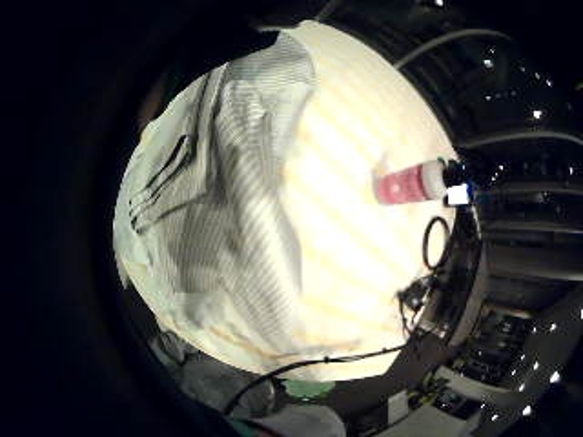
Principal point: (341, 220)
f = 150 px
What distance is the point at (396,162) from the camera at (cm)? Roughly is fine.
Depth: 28 cm.
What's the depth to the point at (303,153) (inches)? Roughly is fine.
About 8 in.
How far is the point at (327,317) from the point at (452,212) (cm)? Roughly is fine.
Estimated: 47 cm.
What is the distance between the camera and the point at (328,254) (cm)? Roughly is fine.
Somewhere near 22 cm.
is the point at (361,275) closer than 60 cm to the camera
yes
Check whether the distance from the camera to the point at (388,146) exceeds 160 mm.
yes
